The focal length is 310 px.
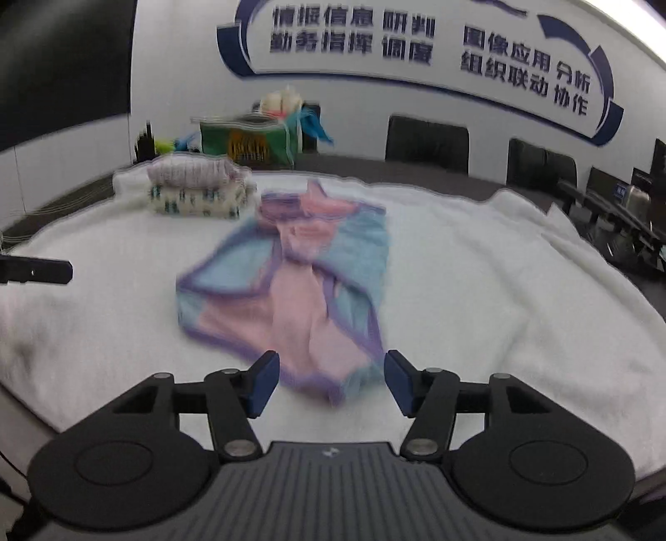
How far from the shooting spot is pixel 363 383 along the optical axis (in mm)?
192

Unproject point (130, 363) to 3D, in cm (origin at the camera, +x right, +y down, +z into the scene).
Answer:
(-14.7, 6.0, 18.3)

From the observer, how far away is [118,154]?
2100 mm

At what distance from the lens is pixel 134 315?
0.745 feet

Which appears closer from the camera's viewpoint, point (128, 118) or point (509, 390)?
point (509, 390)

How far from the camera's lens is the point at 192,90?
7.357ft

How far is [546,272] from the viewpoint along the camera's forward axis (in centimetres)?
34.0

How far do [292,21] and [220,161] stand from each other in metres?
2.403

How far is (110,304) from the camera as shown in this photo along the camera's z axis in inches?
9.18

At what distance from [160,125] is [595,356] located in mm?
3351

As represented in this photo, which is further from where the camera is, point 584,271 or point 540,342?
point 584,271

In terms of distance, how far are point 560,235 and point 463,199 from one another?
28.4 cm

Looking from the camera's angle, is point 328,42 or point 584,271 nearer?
point 584,271

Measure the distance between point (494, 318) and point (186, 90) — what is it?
10.124 ft

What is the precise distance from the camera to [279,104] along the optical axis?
160.6cm

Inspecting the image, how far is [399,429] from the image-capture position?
162 millimetres

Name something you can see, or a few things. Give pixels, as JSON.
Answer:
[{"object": "garment", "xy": [300, 286]}]

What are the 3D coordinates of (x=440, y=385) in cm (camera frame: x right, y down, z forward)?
(3.1, 3.1, 8.4)
